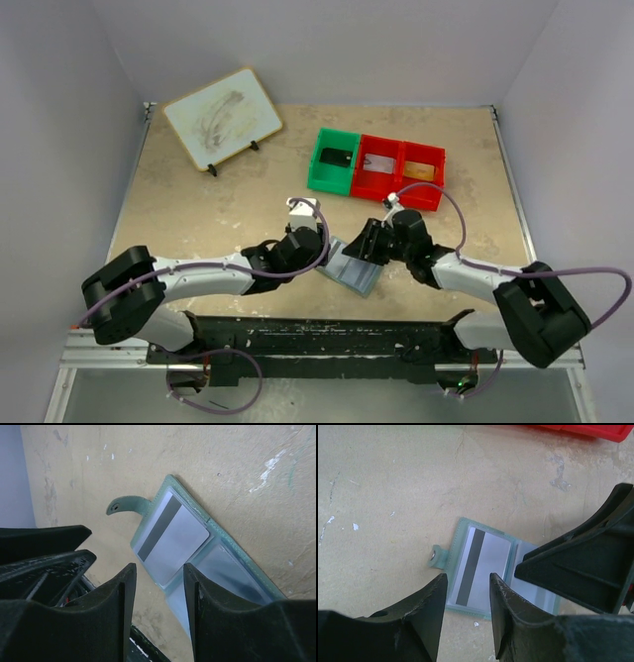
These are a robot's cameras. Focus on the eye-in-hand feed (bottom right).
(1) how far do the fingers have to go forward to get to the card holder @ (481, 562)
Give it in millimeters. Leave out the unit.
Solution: 50
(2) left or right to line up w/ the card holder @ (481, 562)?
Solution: right
